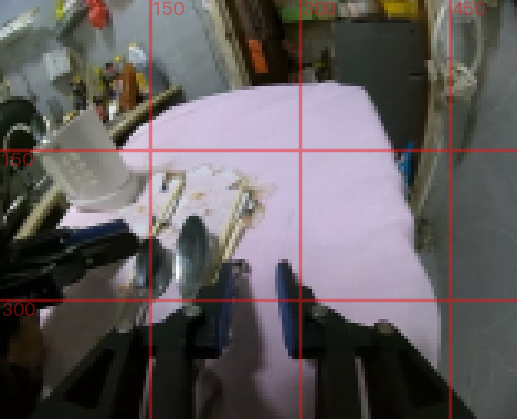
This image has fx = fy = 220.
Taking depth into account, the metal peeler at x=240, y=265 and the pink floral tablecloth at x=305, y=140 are 16.7 cm apart.
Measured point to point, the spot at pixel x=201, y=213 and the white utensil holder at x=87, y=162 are 15.7 cm apart.
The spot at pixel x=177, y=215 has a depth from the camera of 20.1 cm.
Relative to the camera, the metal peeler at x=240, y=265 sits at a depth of 14.5 cm.
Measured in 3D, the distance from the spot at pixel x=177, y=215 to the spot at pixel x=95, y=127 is 14.3 cm.
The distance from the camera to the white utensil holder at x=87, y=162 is 19.9 cm.
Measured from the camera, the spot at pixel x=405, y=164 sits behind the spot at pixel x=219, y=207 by 70.7 cm.
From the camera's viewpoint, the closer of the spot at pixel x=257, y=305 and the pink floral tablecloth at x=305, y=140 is the spot at pixel x=257, y=305.
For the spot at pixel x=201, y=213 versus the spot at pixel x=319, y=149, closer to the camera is the spot at pixel x=201, y=213.
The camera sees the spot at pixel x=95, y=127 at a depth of 18.8 cm.
